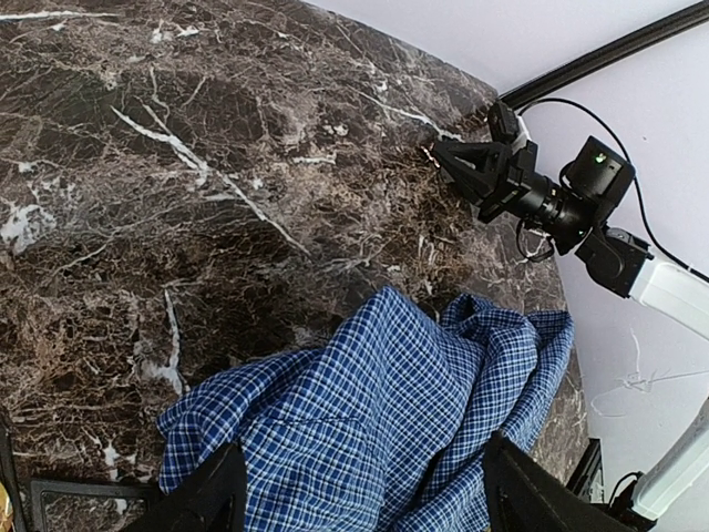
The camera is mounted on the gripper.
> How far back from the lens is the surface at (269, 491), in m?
About 0.149 metres.
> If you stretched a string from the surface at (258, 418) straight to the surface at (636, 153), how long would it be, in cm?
About 71.3 centimetres.
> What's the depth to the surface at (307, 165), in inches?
About 11.4 inches.
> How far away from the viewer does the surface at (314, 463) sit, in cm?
About 16.7 centimetres.
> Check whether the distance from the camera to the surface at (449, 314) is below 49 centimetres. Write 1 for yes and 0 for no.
1
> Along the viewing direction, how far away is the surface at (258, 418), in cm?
About 15.2 centimetres.
